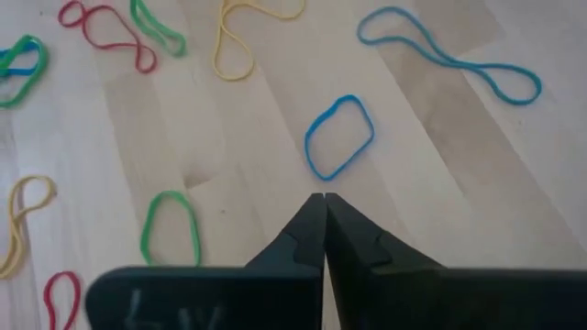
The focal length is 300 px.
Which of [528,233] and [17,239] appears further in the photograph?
[17,239]

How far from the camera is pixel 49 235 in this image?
243mm

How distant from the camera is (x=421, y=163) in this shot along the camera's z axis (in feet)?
0.71

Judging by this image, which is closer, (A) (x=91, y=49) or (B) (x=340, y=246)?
(B) (x=340, y=246)

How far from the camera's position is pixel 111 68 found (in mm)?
278

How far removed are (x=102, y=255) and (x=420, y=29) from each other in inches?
12.37

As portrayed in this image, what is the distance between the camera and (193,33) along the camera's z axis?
27.5 centimetres

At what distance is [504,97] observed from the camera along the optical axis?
22.0 centimetres

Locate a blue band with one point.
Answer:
[339,136]

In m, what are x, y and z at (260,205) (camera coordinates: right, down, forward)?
(-0.024, 0.031, 0.226)

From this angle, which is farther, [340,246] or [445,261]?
[445,261]

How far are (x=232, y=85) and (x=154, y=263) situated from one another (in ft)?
0.51

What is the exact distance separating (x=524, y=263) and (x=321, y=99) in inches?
7.08

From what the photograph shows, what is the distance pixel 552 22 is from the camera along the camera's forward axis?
231mm

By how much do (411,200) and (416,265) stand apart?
16.3 centimetres

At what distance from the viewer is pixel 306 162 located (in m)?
0.23

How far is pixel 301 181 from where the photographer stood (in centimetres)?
22.6

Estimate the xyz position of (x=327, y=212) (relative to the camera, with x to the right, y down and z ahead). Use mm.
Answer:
(11, 14, 92)
